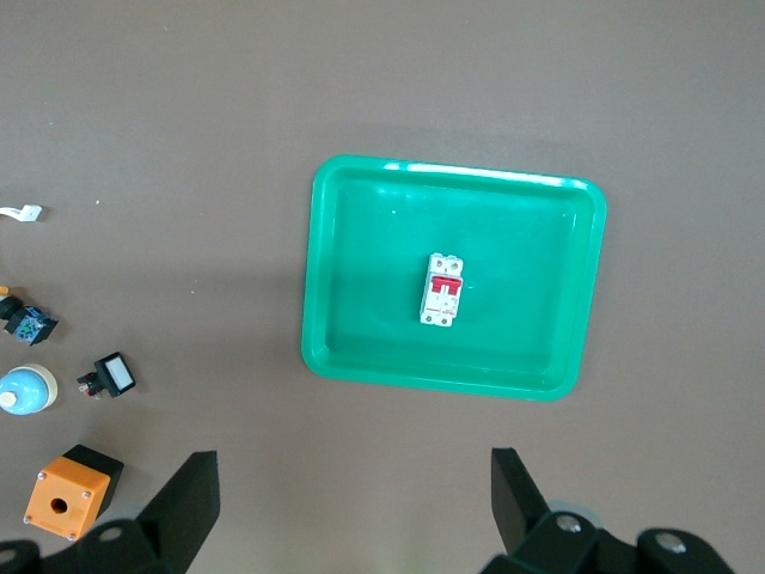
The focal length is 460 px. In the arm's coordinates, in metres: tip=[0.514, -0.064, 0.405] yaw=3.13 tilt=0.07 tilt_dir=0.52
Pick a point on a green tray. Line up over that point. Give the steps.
Green tray: at (524, 232)
Where the gripper would land: (394, 286)
Offset right in the image ≈ 0.154 m
Offset up in the image ≈ 0.064 m
Image right, in the arm's axes = (cos(yaw), sin(yaw)) = (cos(3.13), sin(3.13)) = (-1.000, 0.012)
Image up, in the arm's axes = (-sin(yaw), cos(yaw)) = (-0.012, -1.000)
Move = offset right · image right + offset up · image up = 0.154 · (-1.000, 0.012) + 0.064 · (-0.012, -1.000) = (-0.155, -0.062) m
New position = tip + move = (0.514, -0.064) + (-0.155, -0.062) = (0.359, -0.126) m
Length of the move = √((-0.155)² + (-0.062)²) = 0.167 m
Lined up already (within 0.02 m)? 0.167 ≥ 0.02, so no
